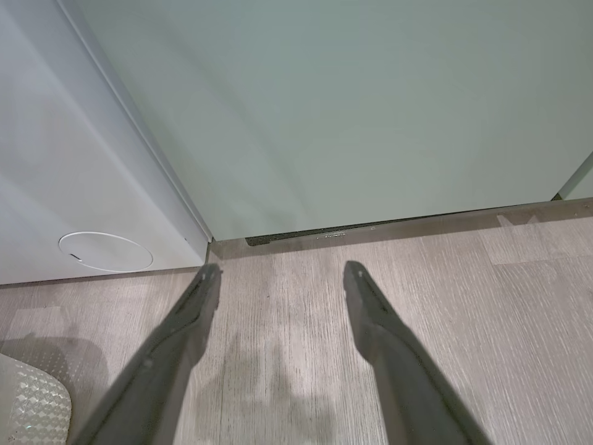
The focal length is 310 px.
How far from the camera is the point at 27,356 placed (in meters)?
0.409

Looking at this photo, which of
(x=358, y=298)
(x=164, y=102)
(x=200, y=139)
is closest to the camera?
(x=358, y=298)

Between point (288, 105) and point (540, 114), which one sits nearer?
point (288, 105)

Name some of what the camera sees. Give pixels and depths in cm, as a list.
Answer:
- small round white panel (105, 252): 37.3 cm
- pale green cabinet (348, 112): 23.4 cm
- white washing machine (7, 172): 24.3 cm
- wood-look floor (501, 321): 37.7 cm

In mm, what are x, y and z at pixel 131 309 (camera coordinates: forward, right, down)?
(429, -241, 129)

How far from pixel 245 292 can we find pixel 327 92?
0.983 feet

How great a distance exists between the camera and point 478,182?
0.325 meters

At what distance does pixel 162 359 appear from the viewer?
0.066 meters

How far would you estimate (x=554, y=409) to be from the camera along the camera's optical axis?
319mm

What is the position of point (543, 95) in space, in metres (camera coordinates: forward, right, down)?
(0.238, 0.191, -0.098)

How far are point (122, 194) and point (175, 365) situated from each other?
10.34 inches

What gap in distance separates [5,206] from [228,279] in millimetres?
271

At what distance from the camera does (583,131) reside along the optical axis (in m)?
0.275

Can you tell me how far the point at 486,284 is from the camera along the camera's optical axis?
1.330ft

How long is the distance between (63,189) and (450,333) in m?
0.448

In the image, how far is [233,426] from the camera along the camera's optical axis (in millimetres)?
334

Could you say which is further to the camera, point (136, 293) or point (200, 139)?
point (136, 293)

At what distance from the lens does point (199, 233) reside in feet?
1.322
